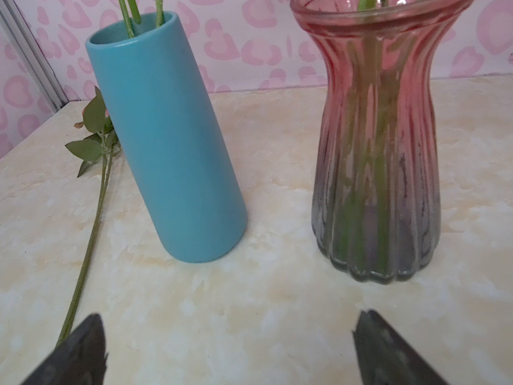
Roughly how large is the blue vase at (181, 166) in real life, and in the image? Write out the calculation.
True size ~ 20.6 cm
Opposite edges: (133, 37), (216, 258)
Size in the image = sqrt((216 - 133)**2 + (258 - 37)**2) = 236 px
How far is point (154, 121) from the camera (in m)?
0.235
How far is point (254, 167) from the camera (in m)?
0.420
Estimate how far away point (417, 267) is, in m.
0.252
